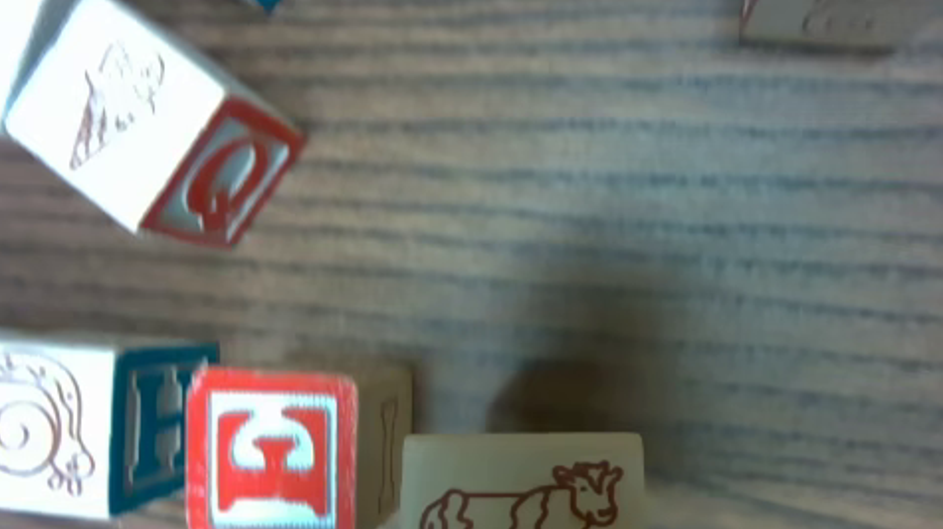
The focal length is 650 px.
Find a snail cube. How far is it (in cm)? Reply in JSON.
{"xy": [66, 424], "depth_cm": 10.9}
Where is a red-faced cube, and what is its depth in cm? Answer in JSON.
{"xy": [296, 436], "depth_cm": 10.5}
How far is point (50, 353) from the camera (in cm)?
10.9
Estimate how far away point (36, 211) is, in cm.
14.1
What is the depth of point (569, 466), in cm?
8.0
